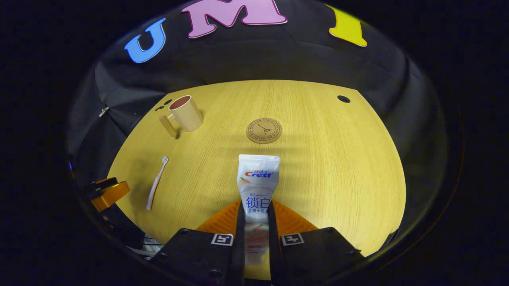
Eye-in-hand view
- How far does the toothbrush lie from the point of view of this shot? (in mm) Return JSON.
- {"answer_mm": 301}
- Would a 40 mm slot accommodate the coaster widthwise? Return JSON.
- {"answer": false}
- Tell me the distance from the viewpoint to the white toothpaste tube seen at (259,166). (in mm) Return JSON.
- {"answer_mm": 143}
